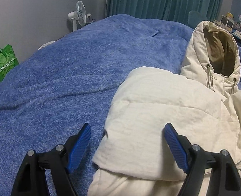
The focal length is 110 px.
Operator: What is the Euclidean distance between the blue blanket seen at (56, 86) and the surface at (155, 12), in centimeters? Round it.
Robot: around 228 centimeters
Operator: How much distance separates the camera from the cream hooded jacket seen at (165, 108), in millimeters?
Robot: around 134 millimeters
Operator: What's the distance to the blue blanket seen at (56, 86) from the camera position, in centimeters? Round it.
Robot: around 23 centimeters
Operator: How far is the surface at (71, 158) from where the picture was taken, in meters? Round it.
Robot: around 0.07 meters
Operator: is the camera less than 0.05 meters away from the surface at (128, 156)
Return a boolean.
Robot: false
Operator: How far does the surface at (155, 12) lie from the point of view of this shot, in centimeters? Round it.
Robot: around 162 centimeters
